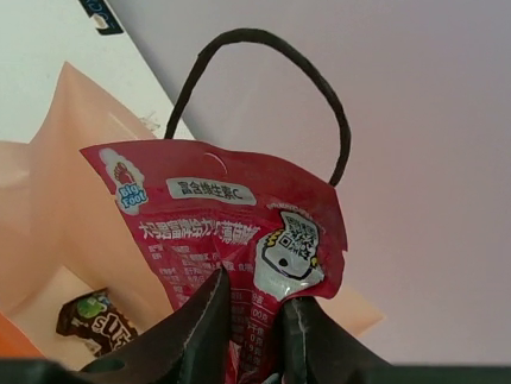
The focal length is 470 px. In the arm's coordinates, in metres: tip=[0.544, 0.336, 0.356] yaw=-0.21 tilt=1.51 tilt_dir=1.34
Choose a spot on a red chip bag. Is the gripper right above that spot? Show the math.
Red chip bag: at (203, 208)
Spot straight below the gripper: (257, 282)
Error right in the image ≈ -0.025 m
Error up in the image ≈ 0.006 m
Image right, in the arm's axes = (cos(yaw), sin(yaw)) = (cos(-0.21), sin(-0.21)) = (0.978, -0.208)
Image up, in the arm's axes = (-sin(yaw), cos(yaw)) = (0.208, 0.978)
Move = error right × image right + error up × image up = -0.025 × (0.978, -0.208) + 0.006 × (0.208, 0.978) = (-0.023, 0.011) m
Target = tip + move = (0.544, 0.336) + (-0.023, 0.011) = (0.521, 0.347) m
Length of the move = √((-0.023)² + 0.011²) = 0.025 m
Lined up (within 0.02 m)? 0.025 ≥ 0.02, so no
